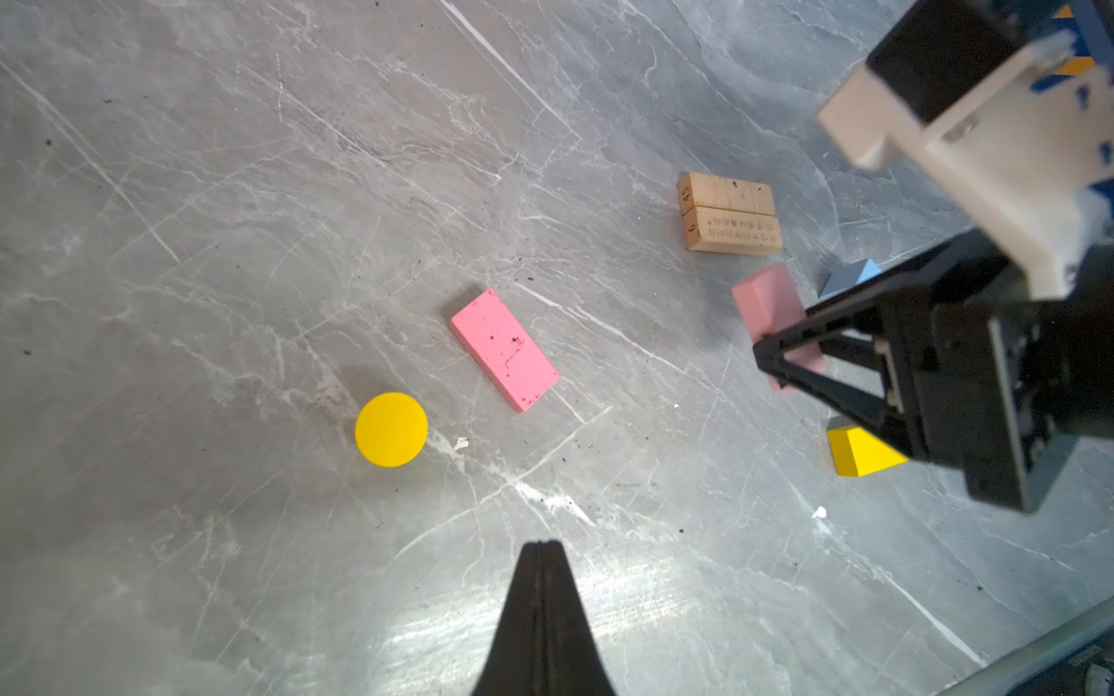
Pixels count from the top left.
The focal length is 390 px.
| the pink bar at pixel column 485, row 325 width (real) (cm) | 3.0 |
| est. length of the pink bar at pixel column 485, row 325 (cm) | 5.9 |
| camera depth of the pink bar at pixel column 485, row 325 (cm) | 20.9 |
